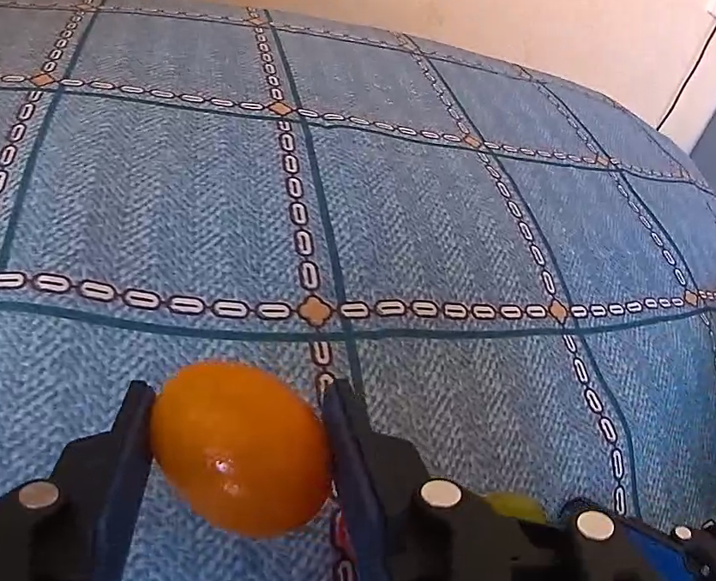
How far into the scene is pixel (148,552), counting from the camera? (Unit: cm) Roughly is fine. 12
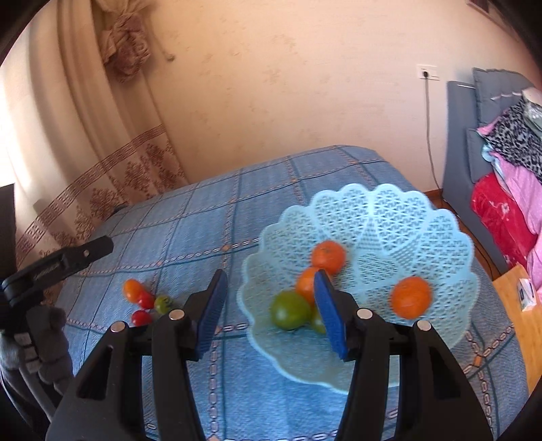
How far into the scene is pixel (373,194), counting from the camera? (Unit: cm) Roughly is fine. 22
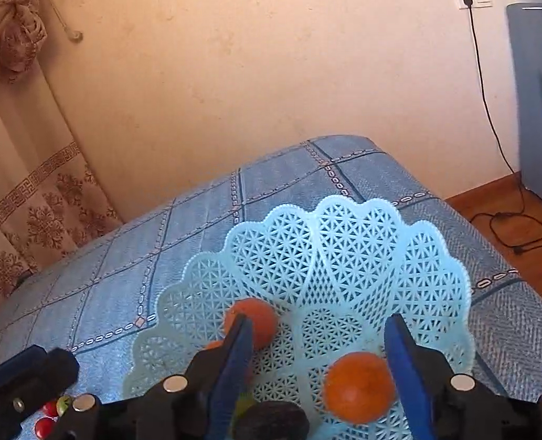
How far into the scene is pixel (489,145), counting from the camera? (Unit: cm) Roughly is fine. 114
